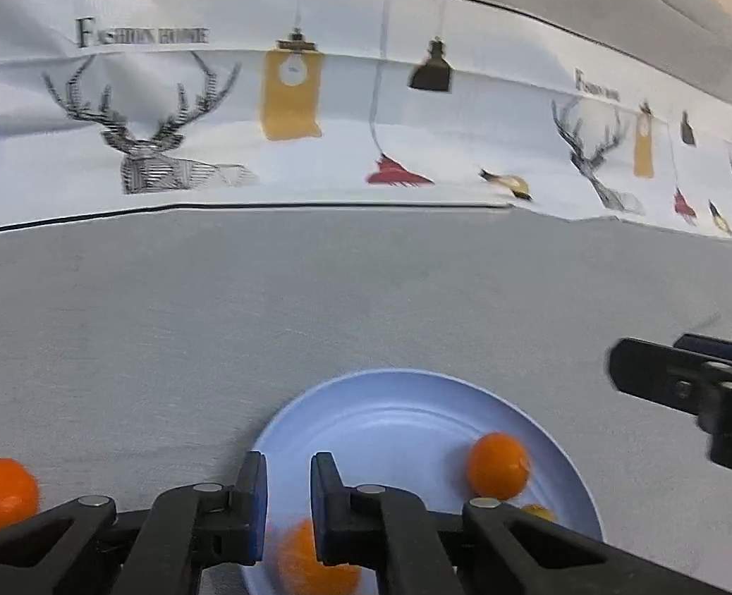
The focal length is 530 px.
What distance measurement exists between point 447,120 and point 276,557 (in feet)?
1.782

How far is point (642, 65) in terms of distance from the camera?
0.726 meters

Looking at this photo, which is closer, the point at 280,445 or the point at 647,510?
the point at 280,445

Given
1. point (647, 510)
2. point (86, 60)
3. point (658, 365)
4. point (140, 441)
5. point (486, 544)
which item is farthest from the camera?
point (86, 60)

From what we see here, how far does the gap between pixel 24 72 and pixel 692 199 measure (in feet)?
3.461

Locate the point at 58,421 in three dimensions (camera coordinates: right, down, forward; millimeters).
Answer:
(-160, 64, 236)

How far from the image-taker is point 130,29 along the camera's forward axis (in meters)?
0.404

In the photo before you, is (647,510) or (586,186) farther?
(586,186)

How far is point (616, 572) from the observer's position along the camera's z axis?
0.066m

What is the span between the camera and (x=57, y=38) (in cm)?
36.9

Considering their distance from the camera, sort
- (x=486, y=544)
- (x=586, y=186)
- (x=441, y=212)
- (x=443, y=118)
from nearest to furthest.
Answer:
(x=486, y=544), (x=441, y=212), (x=443, y=118), (x=586, y=186)

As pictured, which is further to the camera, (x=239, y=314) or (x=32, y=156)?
(x=32, y=156)

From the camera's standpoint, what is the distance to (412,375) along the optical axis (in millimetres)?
305

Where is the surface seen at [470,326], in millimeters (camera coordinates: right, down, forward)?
(80, 21, 396)

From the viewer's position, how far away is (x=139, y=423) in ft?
0.834

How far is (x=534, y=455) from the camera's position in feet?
0.966

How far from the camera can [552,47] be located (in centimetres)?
62.3

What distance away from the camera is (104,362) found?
275 millimetres

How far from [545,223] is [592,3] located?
37.1 cm

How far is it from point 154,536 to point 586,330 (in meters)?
0.432

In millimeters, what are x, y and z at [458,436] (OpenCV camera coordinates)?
(57, 81, 304)

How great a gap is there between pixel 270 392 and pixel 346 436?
53 mm

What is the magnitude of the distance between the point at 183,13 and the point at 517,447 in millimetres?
457
